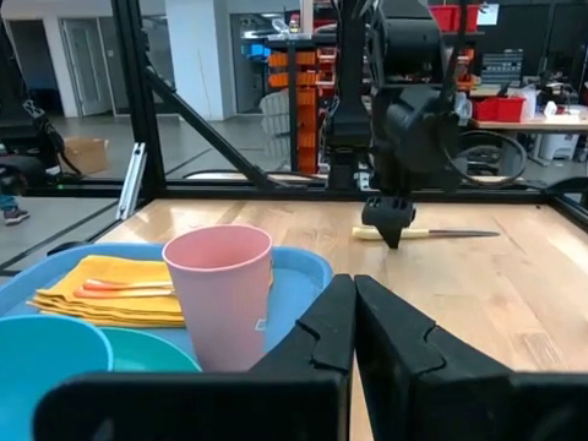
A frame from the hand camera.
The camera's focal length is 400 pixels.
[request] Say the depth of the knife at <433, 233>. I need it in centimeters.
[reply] The camera is 58 cm from the knife at <433, 233>.
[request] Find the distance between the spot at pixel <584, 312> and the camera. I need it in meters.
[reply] The depth is 0.38 m.
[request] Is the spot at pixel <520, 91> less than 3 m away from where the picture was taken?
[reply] yep
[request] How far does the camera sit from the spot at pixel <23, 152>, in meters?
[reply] Depth: 0.77 m.
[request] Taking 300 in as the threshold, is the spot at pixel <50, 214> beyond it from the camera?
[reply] nope
